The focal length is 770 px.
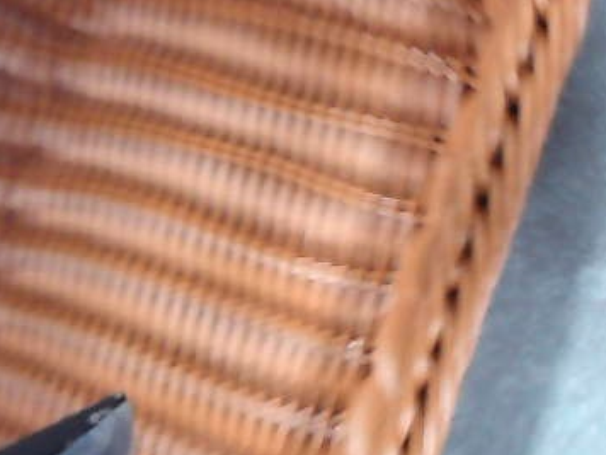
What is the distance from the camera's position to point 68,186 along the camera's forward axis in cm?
25.8

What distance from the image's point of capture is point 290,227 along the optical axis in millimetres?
234

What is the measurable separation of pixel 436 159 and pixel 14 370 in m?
0.15

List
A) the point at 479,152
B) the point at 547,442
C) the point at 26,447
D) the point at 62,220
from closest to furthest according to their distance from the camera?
the point at 26,447 → the point at 479,152 → the point at 547,442 → the point at 62,220

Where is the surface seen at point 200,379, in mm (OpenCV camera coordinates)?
(-31, 46, 239)

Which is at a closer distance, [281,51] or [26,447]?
[26,447]

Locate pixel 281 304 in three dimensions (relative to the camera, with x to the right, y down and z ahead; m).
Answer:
(-0.006, 0.023, 0.233)

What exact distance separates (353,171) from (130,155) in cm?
7.4

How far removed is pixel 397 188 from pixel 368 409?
8.5 cm

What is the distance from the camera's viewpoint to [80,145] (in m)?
0.26

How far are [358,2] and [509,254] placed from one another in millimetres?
87

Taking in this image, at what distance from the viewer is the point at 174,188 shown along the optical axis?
0.815ft

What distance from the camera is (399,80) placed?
0.740 ft

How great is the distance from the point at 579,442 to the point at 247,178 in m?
0.12

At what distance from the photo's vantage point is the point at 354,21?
0.759 ft

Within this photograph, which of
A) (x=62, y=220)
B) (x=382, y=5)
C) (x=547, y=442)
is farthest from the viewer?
(x=62, y=220)

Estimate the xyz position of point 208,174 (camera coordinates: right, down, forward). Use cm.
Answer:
(-2.9, -1.6, 24.5)

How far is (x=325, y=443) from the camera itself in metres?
0.23

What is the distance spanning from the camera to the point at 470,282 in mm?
150

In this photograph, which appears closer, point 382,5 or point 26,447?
point 26,447

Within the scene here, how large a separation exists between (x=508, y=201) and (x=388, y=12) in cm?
9.7

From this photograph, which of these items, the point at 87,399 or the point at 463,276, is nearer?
the point at 463,276

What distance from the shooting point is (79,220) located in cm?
25.7
